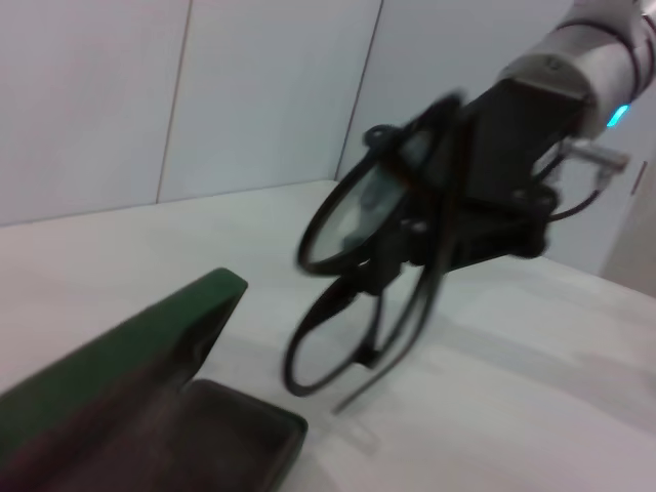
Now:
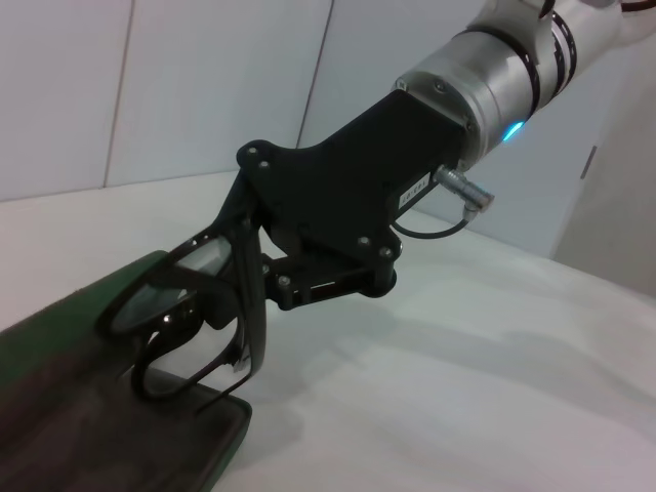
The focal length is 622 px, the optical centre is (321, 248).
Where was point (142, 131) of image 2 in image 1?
[194, 148]
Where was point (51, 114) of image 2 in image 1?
[110, 132]
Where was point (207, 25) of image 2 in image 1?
[257, 44]
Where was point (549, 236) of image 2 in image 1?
[599, 252]
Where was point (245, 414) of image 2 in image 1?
[300, 429]
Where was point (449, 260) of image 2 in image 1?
[496, 276]
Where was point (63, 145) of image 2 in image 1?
[120, 161]
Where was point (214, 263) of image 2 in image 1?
moved
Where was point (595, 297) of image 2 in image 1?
[646, 316]
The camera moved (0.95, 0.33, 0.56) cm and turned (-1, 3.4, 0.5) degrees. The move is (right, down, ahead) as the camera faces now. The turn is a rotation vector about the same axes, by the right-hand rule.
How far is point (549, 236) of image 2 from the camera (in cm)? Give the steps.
In image 1: (599, 252)
Lens distortion: small
With the camera's turn undone = (599, 252) rotated by (1, -3.4, -0.5) degrees = (556, 239)
Shift in x = 556 - 549 = 7 px, too small to triangulate
Estimated depth: about 81.5 cm
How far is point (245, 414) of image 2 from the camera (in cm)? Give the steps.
In image 1: (300, 429)
Lens distortion: small
With the camera's turn undone = (300, 429) rotated by (1, -3.4, -0.5) degrees = (265, 418)
Shift in x = 265 - 245 = 20 px
Pixels from centre = 265 - 321 = -56 px
Depth = (focal length * move right - pixels from centre * move ahead) / shift = (622 * 0.95 - (-56) * 0.56) / 20 = (590.9 - (-31.36)) / 20 = 622.26 / 20 = 31.1 cm
